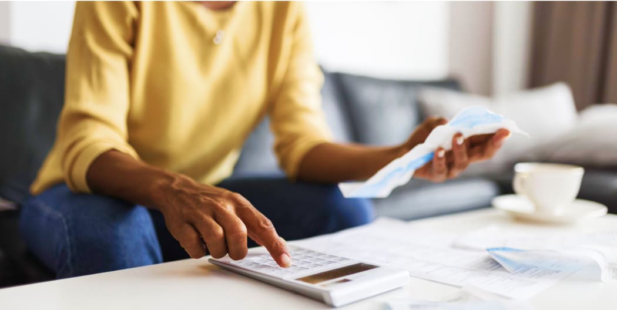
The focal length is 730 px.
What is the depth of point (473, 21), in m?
2.606
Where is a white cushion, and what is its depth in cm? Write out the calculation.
Position in the image: (516, 107)
Endpoints: (424, 112), (575, 121)
Apparent size = sqrt((575 - 424)^2 + (121 - 112)^2) = 151 px
Real size ≈ 40.2 cm
Distance = focal length * real size / apparent size = 730 * 40.2 / 151 = 194.3 cm
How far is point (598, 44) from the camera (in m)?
2.363
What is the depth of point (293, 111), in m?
1.111
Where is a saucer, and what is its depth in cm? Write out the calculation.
Position in the image: (529, 210)
Endpoints: (492, 204), (606, 212)
Apparent size = sqrt((606 - 492)^2 + (212 - 204)^2) = 114 px
Real size ≈ 14.9 cm
Distance = focal length * real size / apparent size = 730 * 14.9 / 114 = 95.4 cm
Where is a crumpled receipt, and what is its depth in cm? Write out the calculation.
Position in the image: (428, 151)
Endpoints: (344, 195), (498, 114)
Apparent size = sqrt((498 - 344)^2 + (195 - 114)^2) = 174 px
Real size ≈ 18.1 cm
Distance = focal length * real size / apparent size = 730 * 18.1 / 174 = 75.9 cm
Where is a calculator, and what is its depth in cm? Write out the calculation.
Position in the image: (319, 275)
Endpoints: (208, 260), (408, 281)
Apparent size = sqrt((408 - 208)^2 + (281 - 260)^2) = 201 px
Real size ≈ 17.4 cm
Distance = focal length * real size / apparent size = 730 * 17.4 / 201 = 63.2 cm
